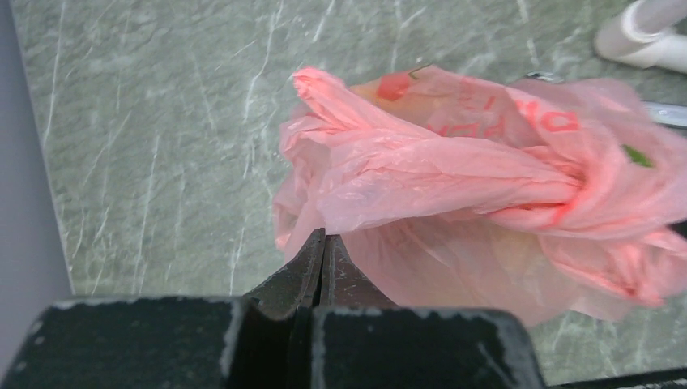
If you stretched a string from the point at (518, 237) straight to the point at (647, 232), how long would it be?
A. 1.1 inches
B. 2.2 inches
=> B
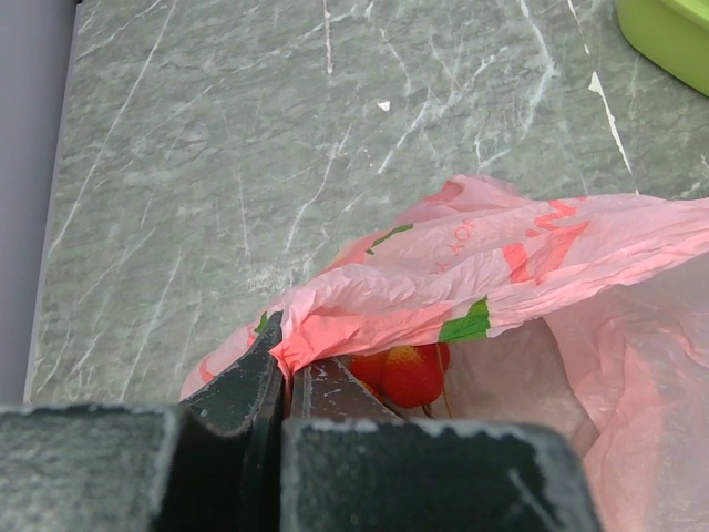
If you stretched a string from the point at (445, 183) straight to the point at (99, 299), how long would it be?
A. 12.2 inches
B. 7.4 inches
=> A
